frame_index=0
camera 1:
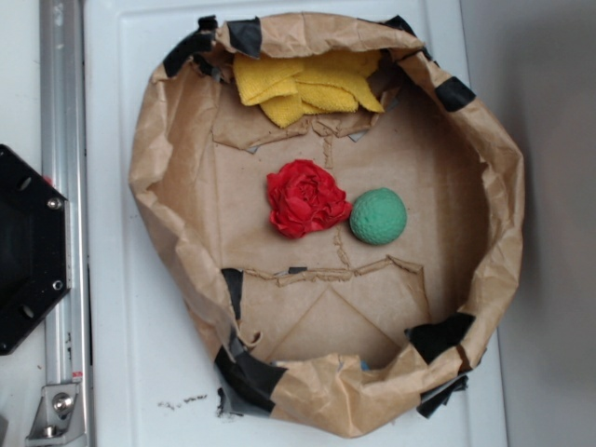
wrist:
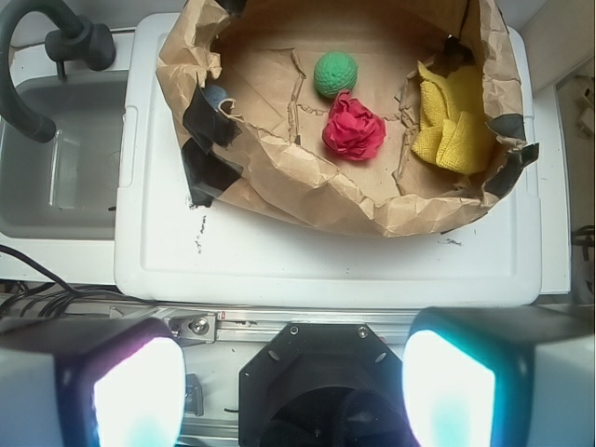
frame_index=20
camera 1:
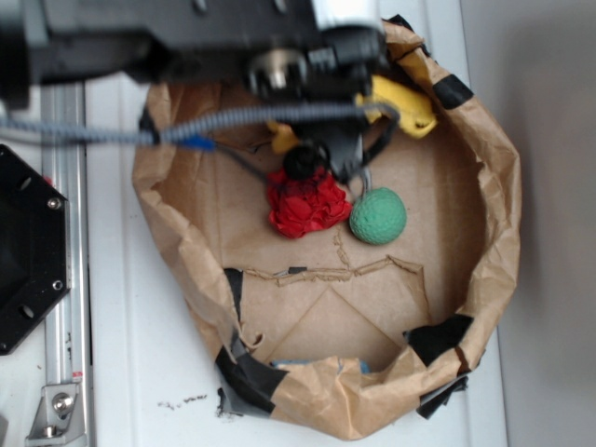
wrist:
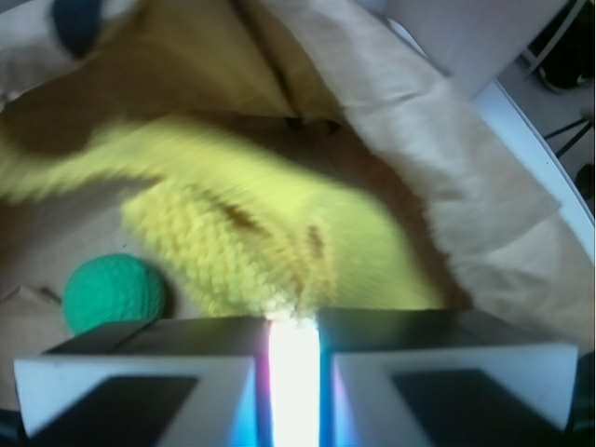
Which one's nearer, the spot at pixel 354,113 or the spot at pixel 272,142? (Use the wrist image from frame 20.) the spot at pixel 354,113
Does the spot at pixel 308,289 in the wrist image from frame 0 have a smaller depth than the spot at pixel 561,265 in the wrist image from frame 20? no
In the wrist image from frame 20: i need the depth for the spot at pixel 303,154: 15.1cm
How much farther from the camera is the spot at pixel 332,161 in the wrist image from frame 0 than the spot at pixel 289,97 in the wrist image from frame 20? 19.6cm
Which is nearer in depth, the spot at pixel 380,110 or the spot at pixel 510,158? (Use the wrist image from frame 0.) the spot at pixel 510,158
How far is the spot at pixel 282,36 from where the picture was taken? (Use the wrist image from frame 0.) 28.7cm
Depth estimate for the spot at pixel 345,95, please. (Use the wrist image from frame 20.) 5.3cm
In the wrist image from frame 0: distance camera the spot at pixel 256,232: 27.6cm
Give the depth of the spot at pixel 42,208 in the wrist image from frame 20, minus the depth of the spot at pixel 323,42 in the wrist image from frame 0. -15.7cm
